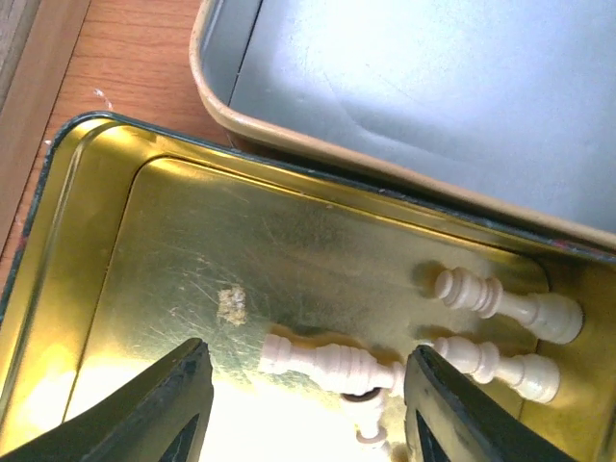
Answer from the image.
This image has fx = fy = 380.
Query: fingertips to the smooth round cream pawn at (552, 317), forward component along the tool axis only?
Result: 1.3 inches
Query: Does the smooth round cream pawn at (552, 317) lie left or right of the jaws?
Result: right
